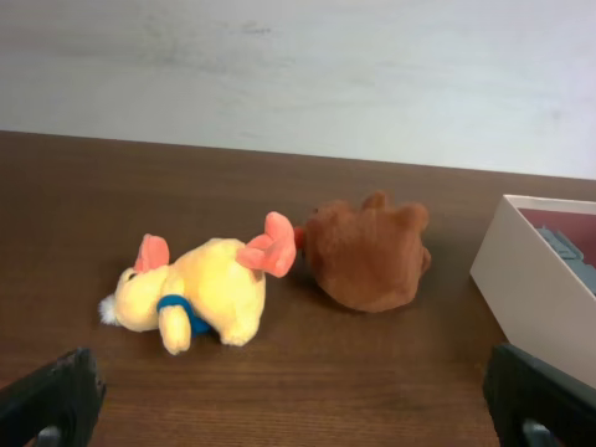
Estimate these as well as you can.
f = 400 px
The depth at the surface at (586, 370) is 255 mm.
From the surface at (545, 199) to the surface at (574, 291) it is 124 mm.
Of the two, the surface at (210, 287) and the surface at (293, 126), the one nearest the camera is the surface at (210, 287).
From the camera's viewpoint, the farther of the surface at (574, 291) and the surface at (545, 199) is the surface at (545, 199).
Relative to the camera, the surface at (354, 283) sits at a depth of 331 mm.
